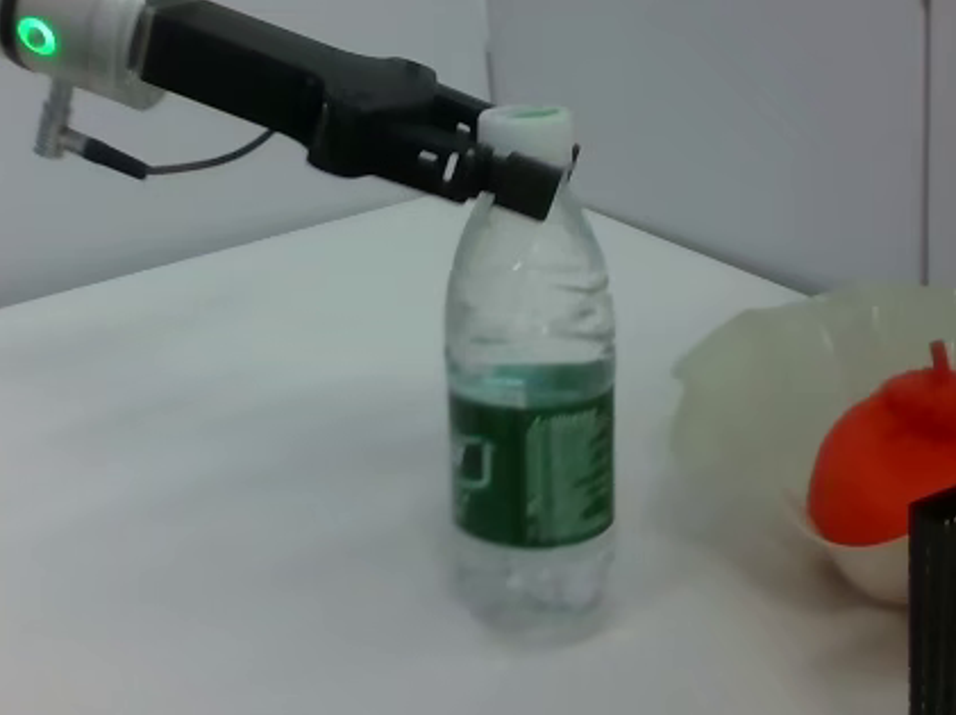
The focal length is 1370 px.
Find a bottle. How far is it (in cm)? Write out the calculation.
Location: (530, 309)
Edges: (531, 221), (531, 634)
Span in pixels = 634 - 221 = 413 px
Actual span ≈ 15.5 cm
Distance = focal length × actual span / span in pixels = 1370 × 15.5 / 413 = 51.4 cm
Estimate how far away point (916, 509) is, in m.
0.352
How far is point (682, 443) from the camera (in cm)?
53.4
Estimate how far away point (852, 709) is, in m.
0.449
